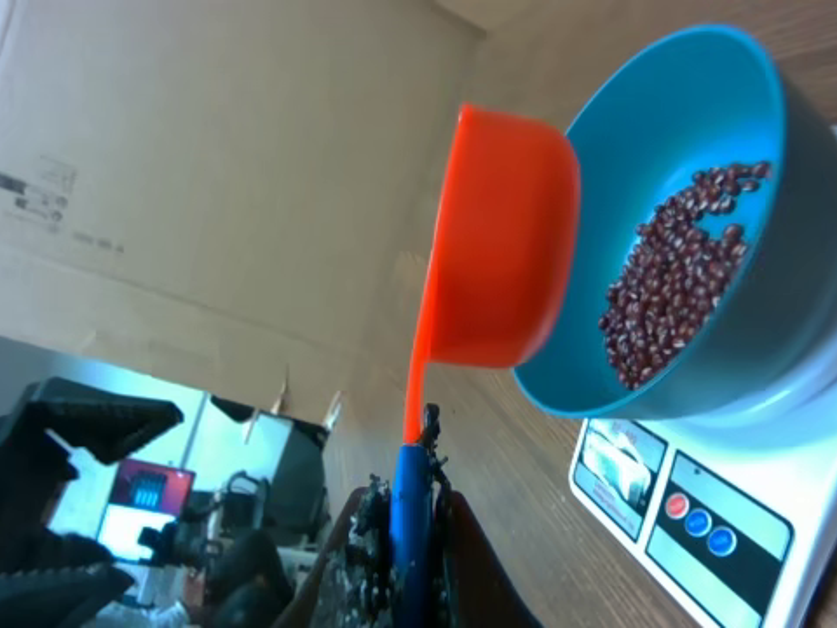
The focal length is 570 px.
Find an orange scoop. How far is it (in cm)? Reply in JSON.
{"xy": [506, 227], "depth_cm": 11.7}
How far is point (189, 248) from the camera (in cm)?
96.2
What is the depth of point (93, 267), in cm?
93.5
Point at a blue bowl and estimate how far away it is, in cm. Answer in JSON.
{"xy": [700, 107], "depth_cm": 26.0}
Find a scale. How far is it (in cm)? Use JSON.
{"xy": [722, 489], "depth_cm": 24.4}
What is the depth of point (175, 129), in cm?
89.4
